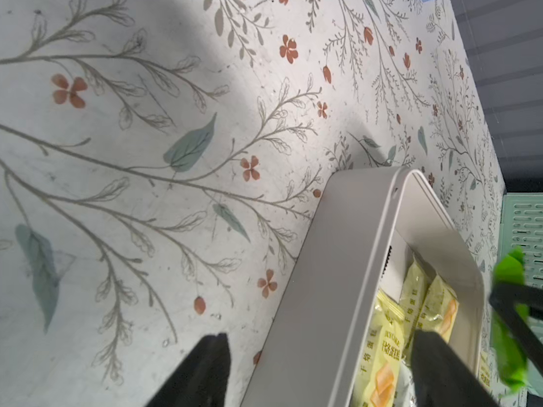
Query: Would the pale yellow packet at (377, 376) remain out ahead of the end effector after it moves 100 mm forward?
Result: nope
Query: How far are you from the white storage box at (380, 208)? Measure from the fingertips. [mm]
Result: about 109 mm
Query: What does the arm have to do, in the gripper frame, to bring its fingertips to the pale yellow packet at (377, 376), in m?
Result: 0.044 m right; 0.144 m down; 0.082 m forward
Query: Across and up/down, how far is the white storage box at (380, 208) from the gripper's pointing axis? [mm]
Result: 39 mm right; 22 mm down
